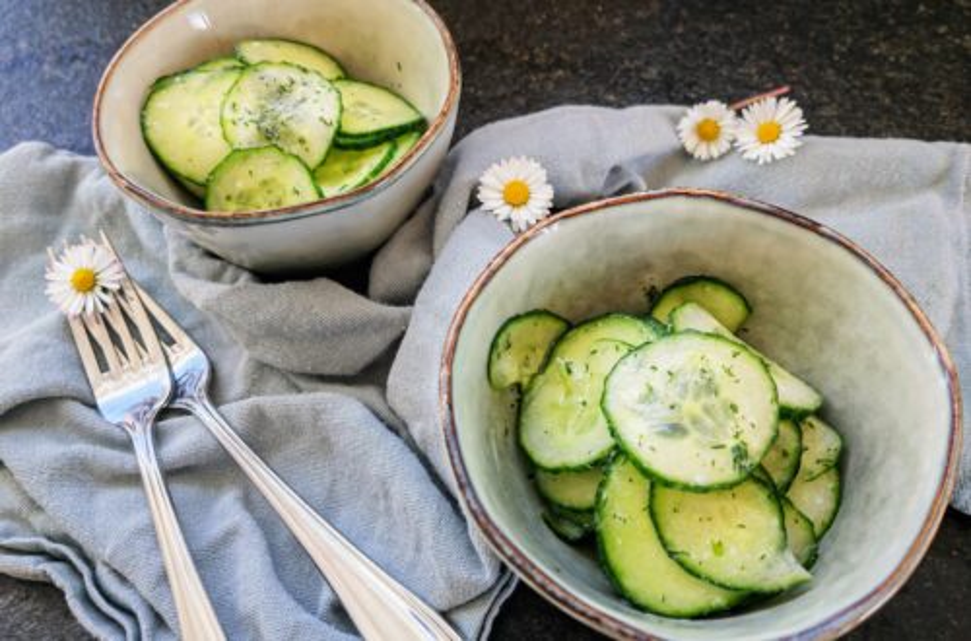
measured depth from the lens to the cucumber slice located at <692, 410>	41.7 centimeters
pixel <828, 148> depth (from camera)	52.8 centimeters
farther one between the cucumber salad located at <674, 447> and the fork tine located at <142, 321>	the fork tine
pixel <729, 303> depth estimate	46.1 centimeters
